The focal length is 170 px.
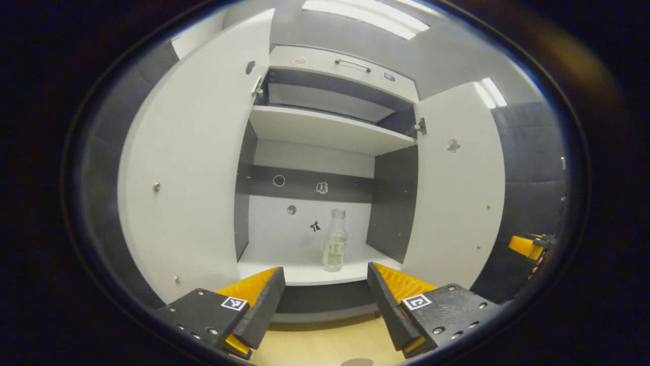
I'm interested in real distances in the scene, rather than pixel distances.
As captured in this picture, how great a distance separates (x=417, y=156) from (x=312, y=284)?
51.2 cm

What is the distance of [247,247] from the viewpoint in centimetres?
50.7

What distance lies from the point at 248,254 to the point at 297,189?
12.67 inches

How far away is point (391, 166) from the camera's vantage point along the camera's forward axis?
580 millimetres

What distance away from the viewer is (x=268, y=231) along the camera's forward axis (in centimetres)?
57.4

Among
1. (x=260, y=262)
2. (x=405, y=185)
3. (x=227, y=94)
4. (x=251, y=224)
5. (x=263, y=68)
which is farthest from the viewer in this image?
(x=251, y=224)

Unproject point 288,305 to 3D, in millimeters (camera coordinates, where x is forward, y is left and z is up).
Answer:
(411, 126, -478)

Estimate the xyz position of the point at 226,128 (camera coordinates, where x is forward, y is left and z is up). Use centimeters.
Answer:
(20.0, 14.9, 9.8)

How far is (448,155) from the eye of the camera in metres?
0.32

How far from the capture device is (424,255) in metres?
0.34

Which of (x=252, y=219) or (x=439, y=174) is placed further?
(x=252, y=219)

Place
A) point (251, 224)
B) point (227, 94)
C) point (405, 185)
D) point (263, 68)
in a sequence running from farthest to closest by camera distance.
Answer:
point (251, 224) > point (405, 185) > point (263, 68) > point (227, 94)

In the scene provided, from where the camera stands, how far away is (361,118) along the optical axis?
0.66m

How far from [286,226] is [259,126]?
1.363ft

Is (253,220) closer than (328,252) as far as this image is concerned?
No

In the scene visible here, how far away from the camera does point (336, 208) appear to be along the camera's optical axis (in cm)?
64.1

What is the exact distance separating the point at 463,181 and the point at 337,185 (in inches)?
18.02

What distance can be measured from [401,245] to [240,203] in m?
0.52

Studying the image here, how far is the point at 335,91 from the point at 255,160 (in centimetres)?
40.3

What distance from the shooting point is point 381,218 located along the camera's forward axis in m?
0.60

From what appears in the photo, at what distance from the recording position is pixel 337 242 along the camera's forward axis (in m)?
0.41

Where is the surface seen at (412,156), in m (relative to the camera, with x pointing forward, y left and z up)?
(0.469, -0.290, 0.108)

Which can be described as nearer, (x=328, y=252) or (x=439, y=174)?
(x=439, y=174)
